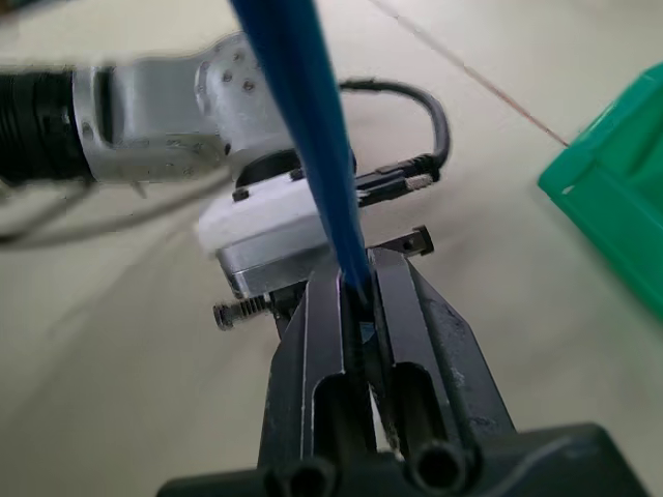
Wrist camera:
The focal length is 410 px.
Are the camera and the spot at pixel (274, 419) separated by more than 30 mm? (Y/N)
Y
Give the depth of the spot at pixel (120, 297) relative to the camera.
23.6 cm
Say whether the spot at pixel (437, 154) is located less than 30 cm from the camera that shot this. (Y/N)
Y
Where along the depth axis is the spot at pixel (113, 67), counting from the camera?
19.4 cm
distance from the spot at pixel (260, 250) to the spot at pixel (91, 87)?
13.0 cm
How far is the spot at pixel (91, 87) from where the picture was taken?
19.0 cm
